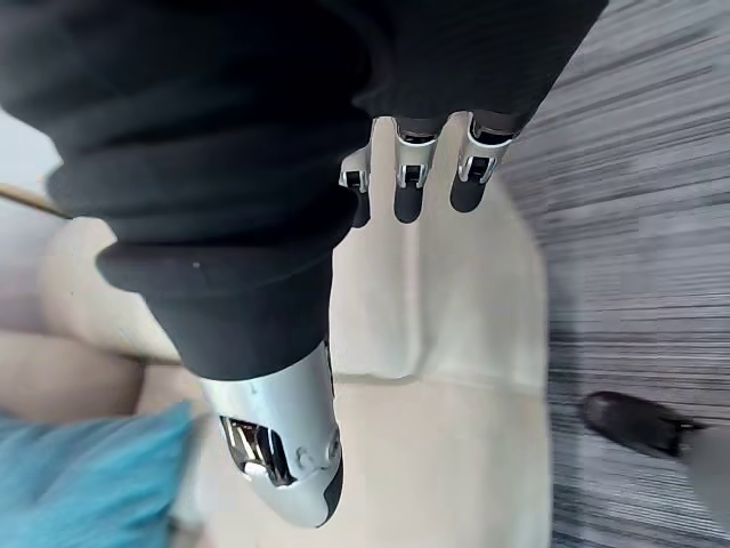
What's farther from the viewpoint: the point at (x=460, y=430) or the point at (x=318, y=380)? -> point at (x=460, y=430)
What is the range offset of the point at (x=520, y=126) behind the point at (x=311, y=433)? Measure in millimeters. Number only. -> 33
I need to know which is nearer the camera, the point at (x=714, y=86) or the point at (x=560, y=99). -> point at (x=714, y=86)
Please tell me the depth of the point at (x=453, y=498) as seen from the camera. Measure in millimeters. Number only. -> 285
Estimate the distance that separates the point at (x=453, y=498) and the point at (x=311, y=433). Measure in millimeters. Number only. -> 268
Find the real distance, not the image one, between the point at (x=318, y=380) and the point at (x=460, y=430). Measure in millimeters. Number only. -> 275
